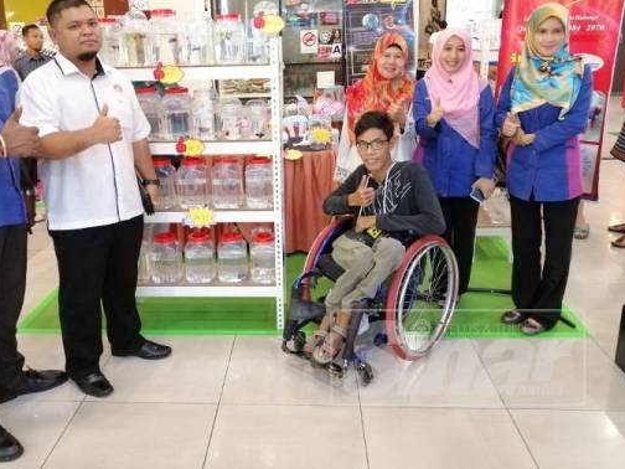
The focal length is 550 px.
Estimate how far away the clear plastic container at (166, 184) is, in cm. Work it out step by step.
Edges: (164, 157), (167, 210)
True span ≈ 26.2 cm
Span in the image = √((167 − 164)² + (210 − 157)²) = 53 px
Depth = focal length × true span ÷ span in the image = 550 × 26.2 ÷ 53 = 271.9 cm
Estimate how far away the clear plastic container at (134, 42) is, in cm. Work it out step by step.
Edges: (134, 11), (134, 67)
True span ≈ 25.8 cm
Span in the image = 67 − 11 = 56 px
Depth = focal length × true span ÷ span in the image = 550 × 25.8 ÷ 56 = 253.4 cm
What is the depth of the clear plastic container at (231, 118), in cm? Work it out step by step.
Edges: (231, 98), (231, 139)
True span ≈ 19.9 cm
Span in the image = 139 − 98 = 41 px
Depth = focal length × true span ÷ span in the image = 550 × 19.9 ÷ 41 = 267.0 cm
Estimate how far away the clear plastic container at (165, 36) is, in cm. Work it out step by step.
Edges: (162, 9), (166, 64)
True span ≈ 25.6 cm
Span in the image = √((166 − 162)² + (64 − 9)²) = 55 px
Depth = focal length × true span ÷ span in the image = 550 × 25.6 ÷ 55 = 256.0 cm
